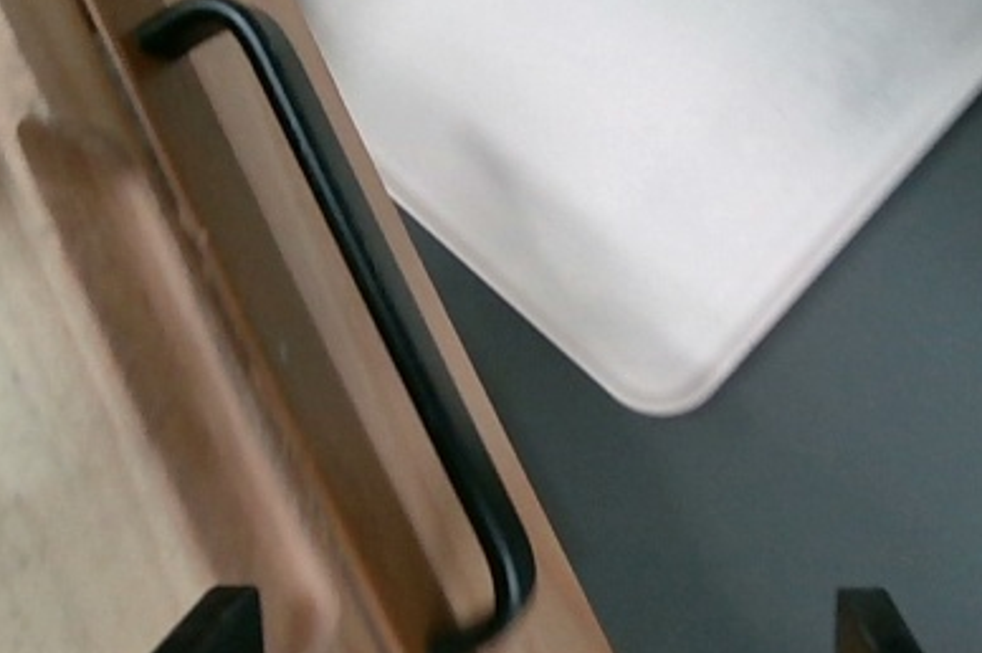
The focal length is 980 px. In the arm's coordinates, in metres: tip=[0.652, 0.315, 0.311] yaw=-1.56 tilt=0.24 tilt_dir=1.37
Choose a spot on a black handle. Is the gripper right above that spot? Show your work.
Black handle: at (196, 18)
Where the gripper would land: (737, 327)
Offset right in the picture ≈ -0.087 m
Offset up in the picture ≈ 0.105 m
Picture right, in the arm's axes = (cos(yaw), sin(yaw)) = (cos(-1.56), sin(-1.56)) = (0.011, -1.000)
Picture up, in the arm's axes = (-sin(yaw), cos(yaw)) = (1.000, 0.011)
Move = offset right × picture right + offset up × picture up = -0.087 × (0.011, -1.000) + 0.105 × (1.000, 0.011) = (0.104, 0.088) m
Goal = tip + move = (0.652, 0.315) + (0.104, 0.088) = (0.756, 0.403) m
Length of the move = √(0.104² + 0.088²) = 0.136 m
Lined up (within 0.02 m)? 0.136 ≥ 0.02, so no
